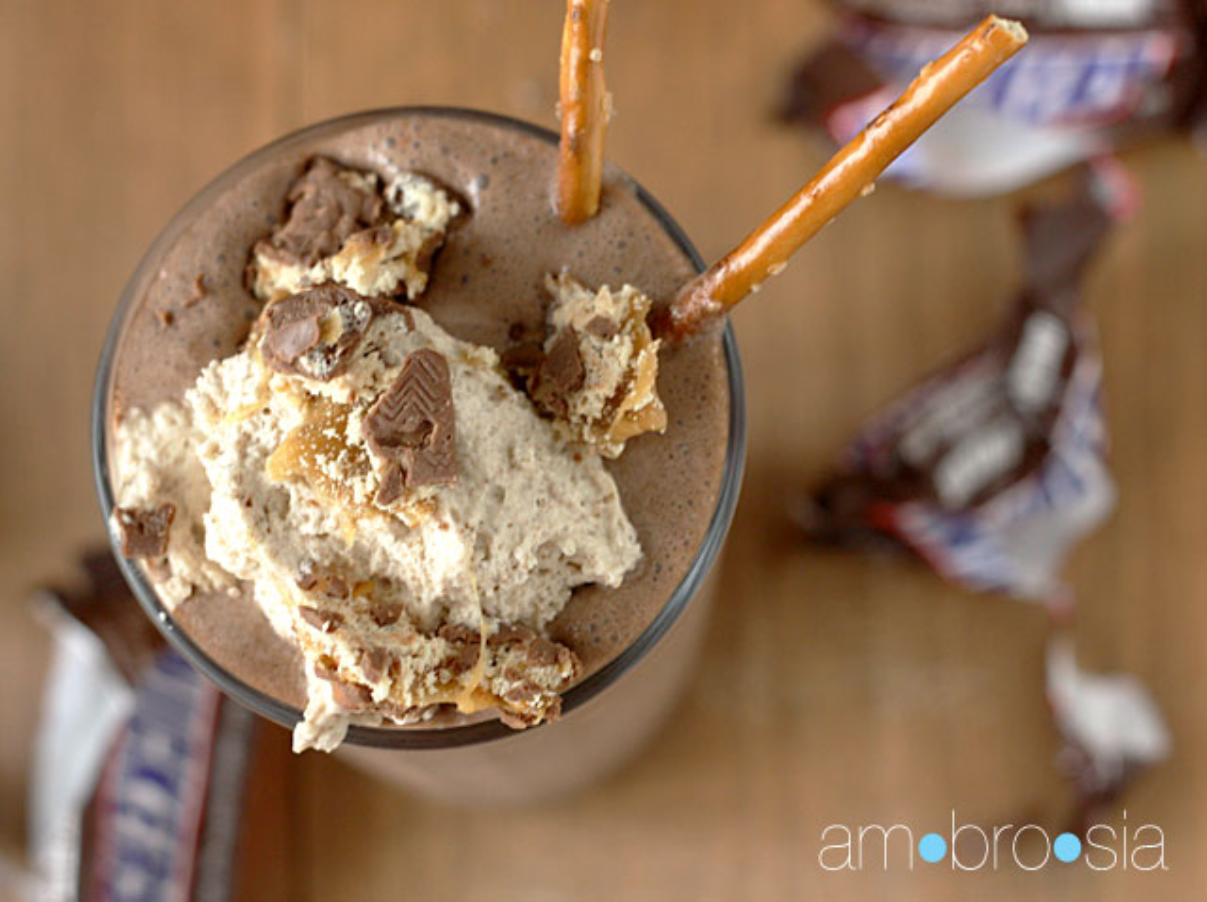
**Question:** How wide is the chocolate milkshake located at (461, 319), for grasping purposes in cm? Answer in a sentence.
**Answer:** The chocolate milkshake located at (461, 319) has a width of 8.0 cm.

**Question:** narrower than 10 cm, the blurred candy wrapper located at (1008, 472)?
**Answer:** yep

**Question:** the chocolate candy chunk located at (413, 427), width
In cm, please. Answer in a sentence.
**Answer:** The real width of the chocolate candy chunk located at (413, 427) is roughly 1.0 cm.

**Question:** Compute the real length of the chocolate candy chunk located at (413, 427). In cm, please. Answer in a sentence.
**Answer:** Based on the photo, the length of the chocolate candy chunk located at (413, 427) is estimated at 1.7 cm.

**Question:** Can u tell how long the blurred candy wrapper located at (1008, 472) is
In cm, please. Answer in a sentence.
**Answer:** The estimated length of the blurred candy wrapper located at (1008, 472) is 10.0 cm.

